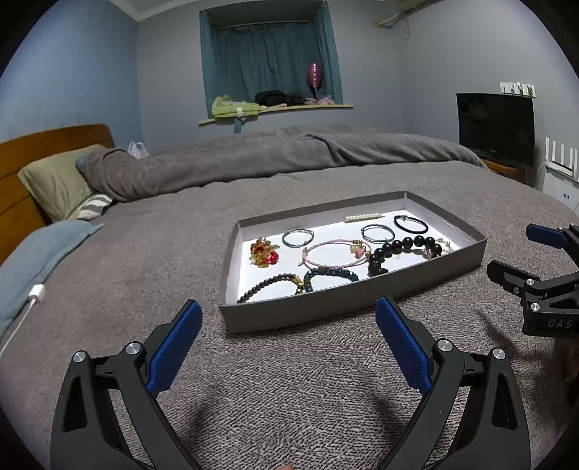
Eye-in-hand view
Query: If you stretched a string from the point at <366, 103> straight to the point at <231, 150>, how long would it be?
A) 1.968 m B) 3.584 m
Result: A
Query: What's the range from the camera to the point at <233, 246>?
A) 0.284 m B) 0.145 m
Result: A
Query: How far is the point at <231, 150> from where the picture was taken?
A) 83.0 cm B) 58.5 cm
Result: A
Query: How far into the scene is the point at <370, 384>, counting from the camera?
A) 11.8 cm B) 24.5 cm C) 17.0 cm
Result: A
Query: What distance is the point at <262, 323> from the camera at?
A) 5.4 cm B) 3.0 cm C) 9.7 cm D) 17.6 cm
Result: D
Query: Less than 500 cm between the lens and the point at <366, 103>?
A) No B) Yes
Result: B
